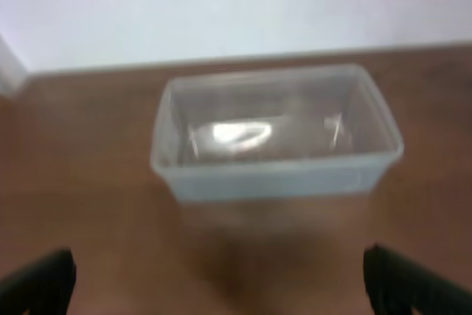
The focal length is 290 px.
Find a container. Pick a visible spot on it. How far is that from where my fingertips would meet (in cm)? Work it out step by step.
Where the fingertips would meet: pixel (225, 258), depth ≈ 9.5 cm
Container: pixel (285, 132), depth ≈ 51.1 cm
Ahead = object depth - fingertip depth = 51.1 - 9.5 = 41.6 cm
Right of the fingertips ≈ 10.3 cm
Down from the fingertips ≈ -8.0 cm
Distance = √(ahead² + right² + down²) = √(41.6² + 10.3² + (-8.0)²) = 43.6 cm
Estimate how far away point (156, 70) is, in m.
0.67
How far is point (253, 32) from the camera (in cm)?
60.0
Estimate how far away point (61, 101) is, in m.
0.63
